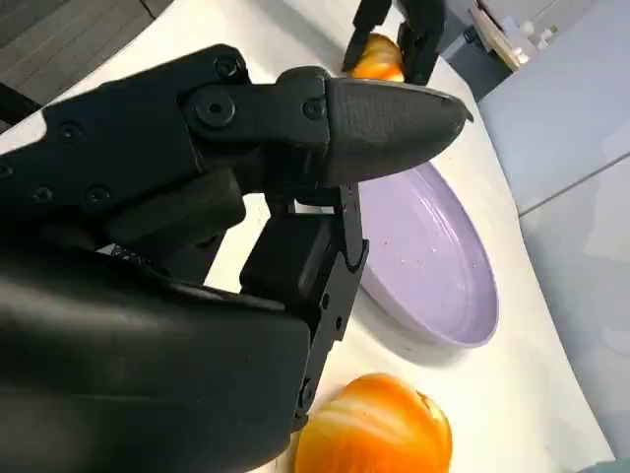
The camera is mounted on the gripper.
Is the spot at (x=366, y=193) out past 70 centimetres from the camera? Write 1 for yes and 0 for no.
0
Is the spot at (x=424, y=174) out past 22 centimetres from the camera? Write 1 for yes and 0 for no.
1
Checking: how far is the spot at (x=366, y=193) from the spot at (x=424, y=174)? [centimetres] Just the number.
9.5
